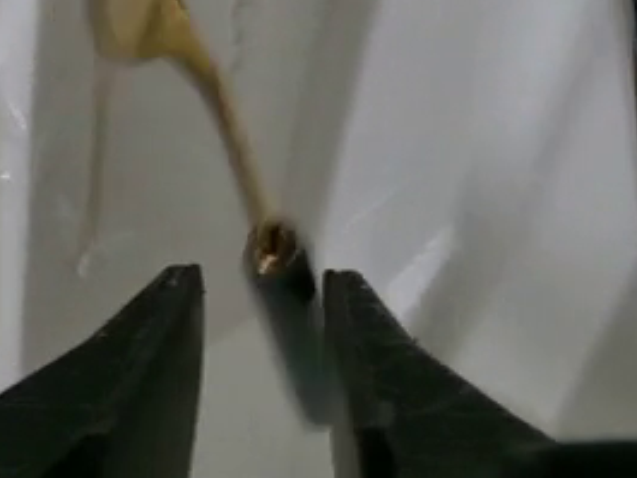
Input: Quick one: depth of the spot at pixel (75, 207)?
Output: Close to 0.169 metres.
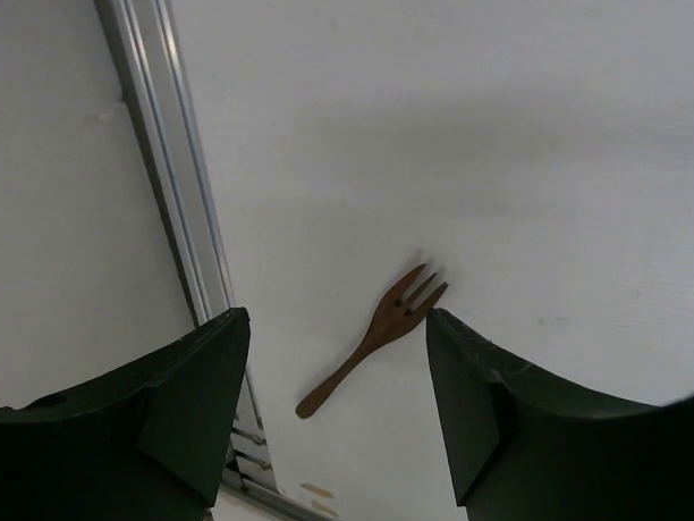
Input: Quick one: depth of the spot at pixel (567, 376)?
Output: Close to 0.204 metres.
